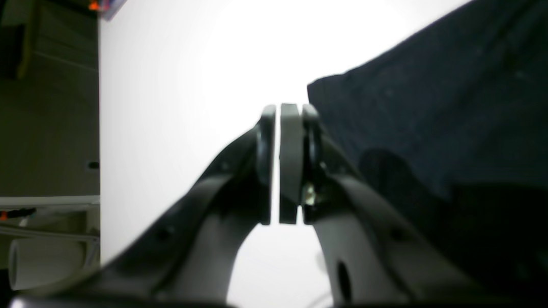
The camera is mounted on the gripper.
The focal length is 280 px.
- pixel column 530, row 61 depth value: 15 centimetres
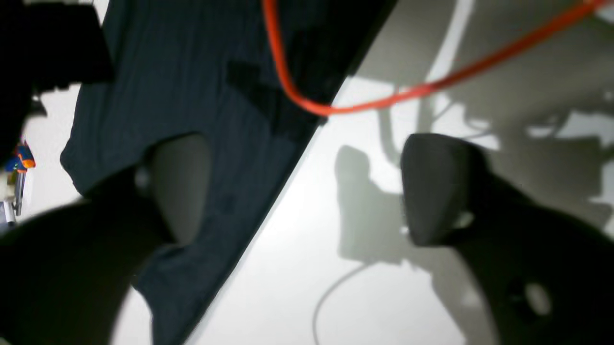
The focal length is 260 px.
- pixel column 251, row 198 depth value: 25 centimetres
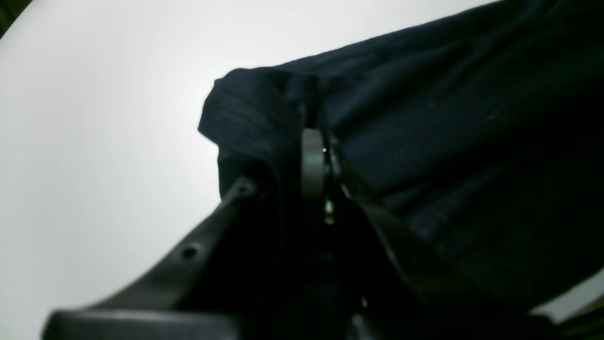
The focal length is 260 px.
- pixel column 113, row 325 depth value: 4 centimetres
